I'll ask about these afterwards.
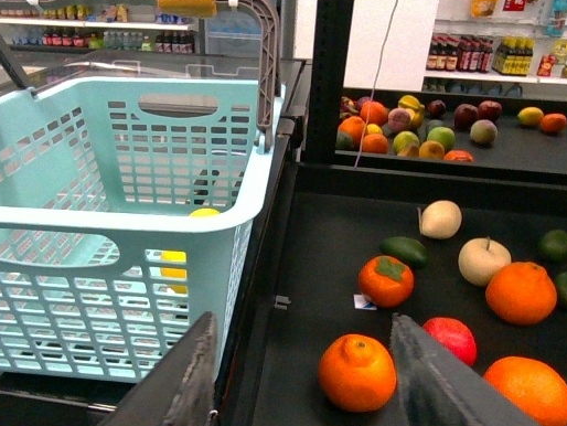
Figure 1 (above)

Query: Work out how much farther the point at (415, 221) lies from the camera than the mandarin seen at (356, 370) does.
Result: 459 mm
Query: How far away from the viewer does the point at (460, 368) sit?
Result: 80 mm
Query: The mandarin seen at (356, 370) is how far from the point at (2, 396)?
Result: 349 mm
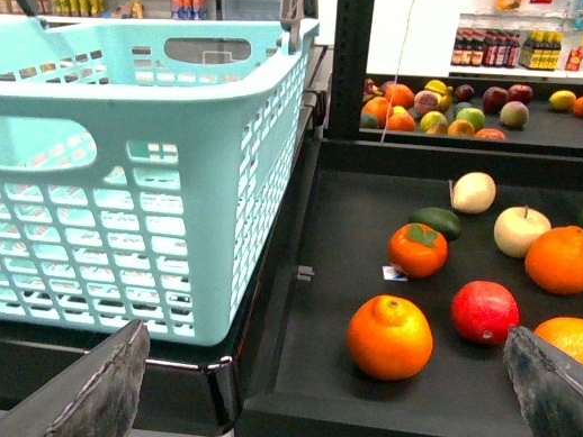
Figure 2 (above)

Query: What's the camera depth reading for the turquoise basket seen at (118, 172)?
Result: 230 mm
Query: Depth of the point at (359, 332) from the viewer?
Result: 479 mm
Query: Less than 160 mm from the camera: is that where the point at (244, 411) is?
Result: no
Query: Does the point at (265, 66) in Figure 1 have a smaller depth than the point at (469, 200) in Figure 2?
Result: yes
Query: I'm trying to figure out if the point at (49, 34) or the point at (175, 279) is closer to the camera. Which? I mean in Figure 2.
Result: the point at (175, 279)
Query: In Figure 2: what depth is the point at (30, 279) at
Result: 304 mm
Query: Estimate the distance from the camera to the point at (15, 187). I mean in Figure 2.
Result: 251 mm
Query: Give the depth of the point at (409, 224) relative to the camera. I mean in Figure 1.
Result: 939 mm
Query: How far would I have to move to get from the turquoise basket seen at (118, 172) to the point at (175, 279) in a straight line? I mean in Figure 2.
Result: 86 mm
